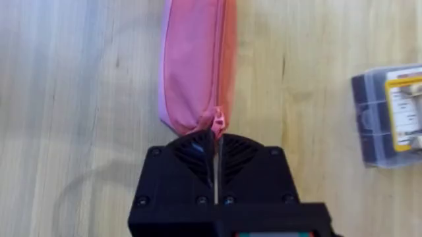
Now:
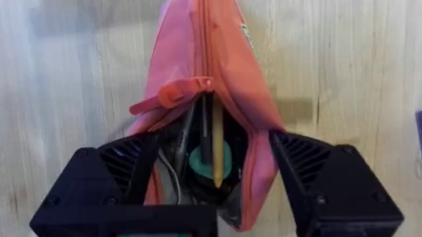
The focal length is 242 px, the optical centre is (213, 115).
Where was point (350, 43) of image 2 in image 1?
[307, 19]
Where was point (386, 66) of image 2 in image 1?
[331, 40]
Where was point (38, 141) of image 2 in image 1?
[26, 51]
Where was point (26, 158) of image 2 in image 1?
[7, 66]
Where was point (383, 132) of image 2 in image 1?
[329, 90]
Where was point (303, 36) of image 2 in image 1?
[275, 7]
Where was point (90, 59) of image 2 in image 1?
out of view
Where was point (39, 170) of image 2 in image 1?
[20, 81]
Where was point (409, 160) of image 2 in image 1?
[347, 115]
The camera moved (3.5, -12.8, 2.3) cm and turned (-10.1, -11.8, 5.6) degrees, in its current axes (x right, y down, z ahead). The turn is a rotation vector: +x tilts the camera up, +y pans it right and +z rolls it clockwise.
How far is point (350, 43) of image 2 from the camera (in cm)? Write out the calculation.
Match in image 1: (307, 19)
Lens distortion: small
With the camera's turn undone = (307, 19) rotated by (10.1, 11.8, -5.6) degrees = (369, -64)
Disparity in y = -64 - 43 = -107 px
Pixels from centre = -64 - 115 = -179 px
Depth = (focal length * move down - pixels from centre * move ahead) / disparity = (242 * (-12.8) - (-179) * 2.3) / (-107) = (-3097.6 - (-411.7)) / (-107) = -2685.9 / (-107) = 25.1 cm
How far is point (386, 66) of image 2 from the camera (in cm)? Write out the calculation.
Match in image 1: (331, 40)
Lens distortion: small
With the camera's turn undone = (331, 40) rotated by (10.1, 11.8, -5.6) degrees = (403, -42)
Disparity in y = -42 - 66 = -108 px
Pixels from centre = -42 - 115 = -157 px
Depth = (focal length * move down - pixels from centre * move ahead) / disparity = (242 * (-12.8) - (-157) * 2.3) / (-108) = (-3097.6 - (-361.1)) / (-108) = -2736.5 / (-108) = 25.3 cm
